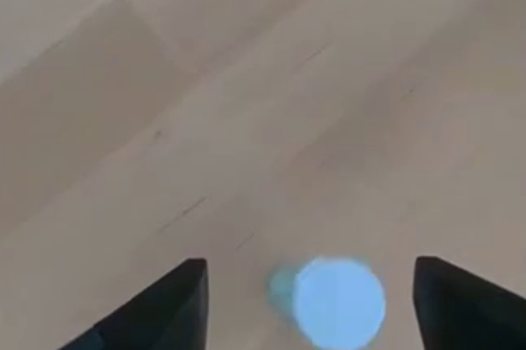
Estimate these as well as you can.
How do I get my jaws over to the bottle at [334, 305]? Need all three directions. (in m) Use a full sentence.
I can touch the bottle at [334, 305] with my fingertips by moving 0.011m to the right, 0.026m down and 0.036m forward.
